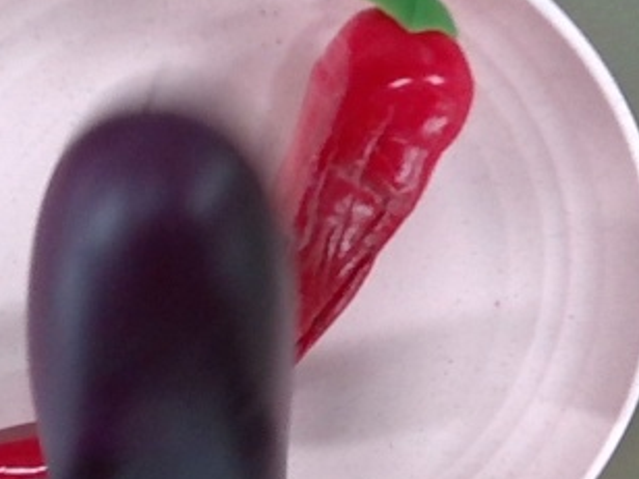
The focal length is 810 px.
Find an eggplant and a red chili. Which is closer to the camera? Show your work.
Eggplant: pixel (162, 301), depth ≈ 11.5 cm
Red chili: pixel (389, 96), depth ≈ 14.9 cm
Depths: 11.5 < 14.9
Closer: eggplant
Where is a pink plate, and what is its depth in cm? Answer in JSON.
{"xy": [480, 374], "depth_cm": 20.4}
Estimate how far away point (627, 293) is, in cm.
18.3
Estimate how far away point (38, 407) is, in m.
0.130
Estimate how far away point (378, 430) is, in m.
0.211
